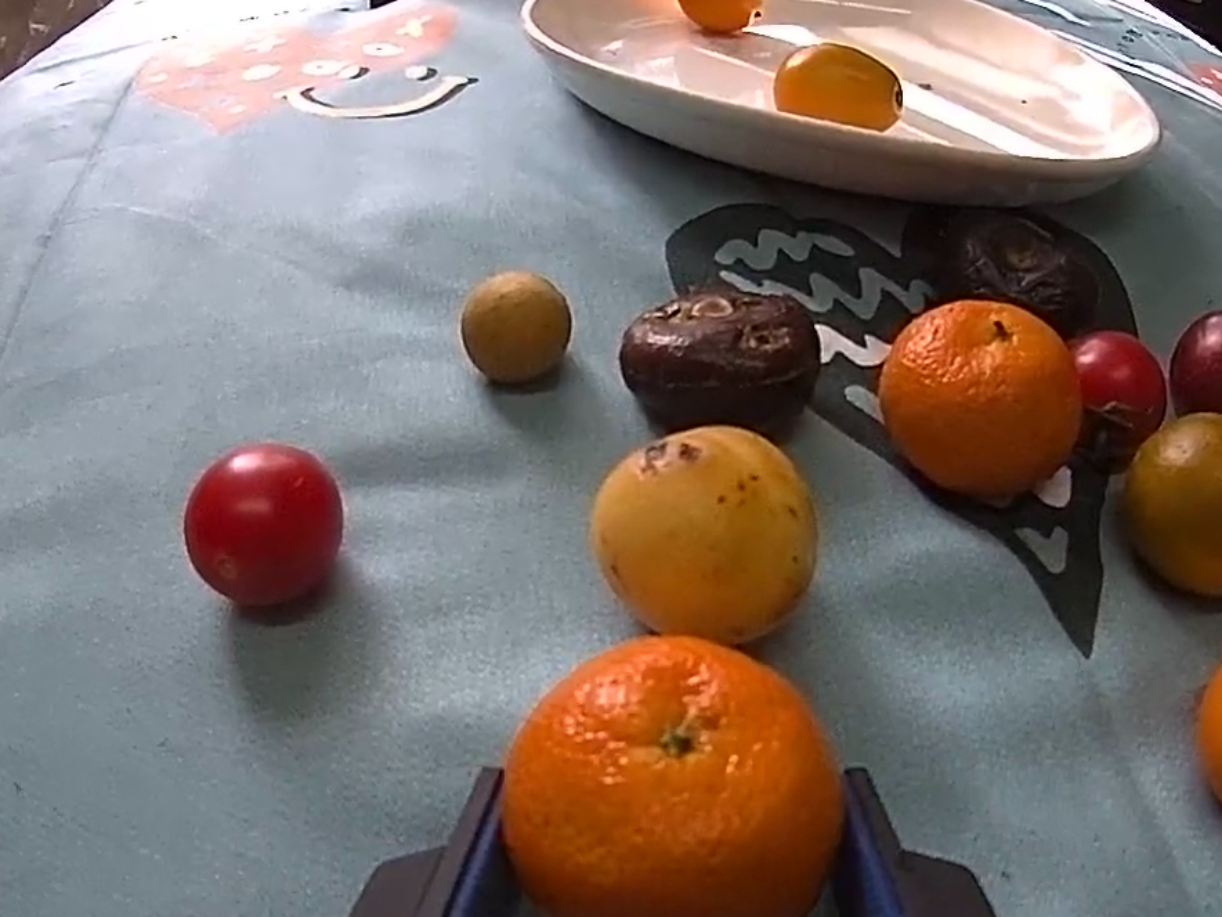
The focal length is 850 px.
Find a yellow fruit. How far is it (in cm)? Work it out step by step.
Pixel: (705, 520)
Opposite edges: (592, 513), (815, 549)
Apparent span = √((815 − 592)² + (549 − 513)²) = 226 px
Real span ≈ 3.6 cm
Depth = focal length × real span / apparent span = 850 × 3.6 / 226 = 13.5 cm
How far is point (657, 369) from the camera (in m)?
0.171
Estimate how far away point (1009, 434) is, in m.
0.158
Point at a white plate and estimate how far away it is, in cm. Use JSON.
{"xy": [1012, 114], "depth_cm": 30.8}
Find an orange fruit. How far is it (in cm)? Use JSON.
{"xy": [673, 782], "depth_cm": 9.7}
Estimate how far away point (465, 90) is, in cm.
29.4
